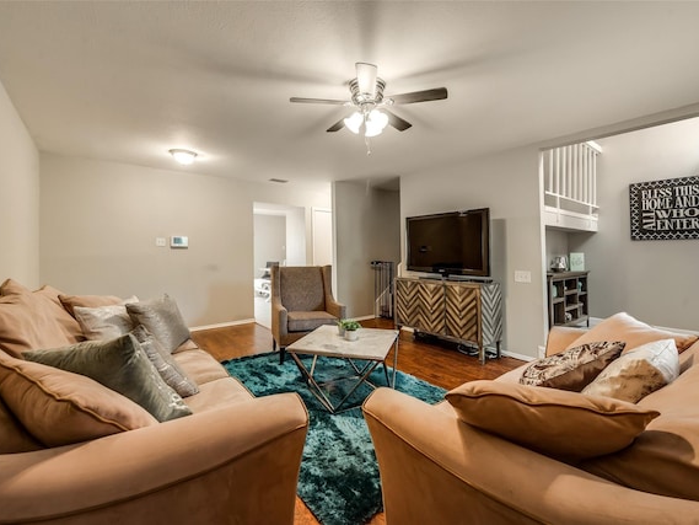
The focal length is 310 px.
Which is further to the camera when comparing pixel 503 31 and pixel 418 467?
pixel 503 31

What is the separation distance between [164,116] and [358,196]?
3.29 meters

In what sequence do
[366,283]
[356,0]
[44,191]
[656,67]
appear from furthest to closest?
[366,283]
[44,191]
[656,67]
[356,0]

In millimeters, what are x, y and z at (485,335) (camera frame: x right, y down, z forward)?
(1448, 772, 3334)

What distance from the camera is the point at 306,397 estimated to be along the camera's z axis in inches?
93.4

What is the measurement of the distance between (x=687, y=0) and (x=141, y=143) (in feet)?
13.6

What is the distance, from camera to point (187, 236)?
177 inches

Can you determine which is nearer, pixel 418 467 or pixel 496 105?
pixel 418 467

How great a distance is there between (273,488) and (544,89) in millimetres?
2824

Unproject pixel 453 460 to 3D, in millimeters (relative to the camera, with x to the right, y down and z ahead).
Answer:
(260, 493, 781)

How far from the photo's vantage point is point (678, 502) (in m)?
0.56

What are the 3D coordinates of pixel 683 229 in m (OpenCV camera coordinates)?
(4.21, -0.42, 3.99)

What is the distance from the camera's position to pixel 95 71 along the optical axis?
1967mm

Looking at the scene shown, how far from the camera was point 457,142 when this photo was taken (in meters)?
3.27

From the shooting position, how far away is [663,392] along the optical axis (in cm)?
97

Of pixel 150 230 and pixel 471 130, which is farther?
pixel 150 230

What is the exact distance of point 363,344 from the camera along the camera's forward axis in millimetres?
2367

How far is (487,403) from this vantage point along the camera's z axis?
0.78 metres

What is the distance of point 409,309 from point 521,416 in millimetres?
3315

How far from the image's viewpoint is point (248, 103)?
240cm

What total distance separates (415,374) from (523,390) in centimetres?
229

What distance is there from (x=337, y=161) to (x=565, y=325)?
3.61 m

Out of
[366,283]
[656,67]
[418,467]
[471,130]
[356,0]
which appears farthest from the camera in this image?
[366,283]
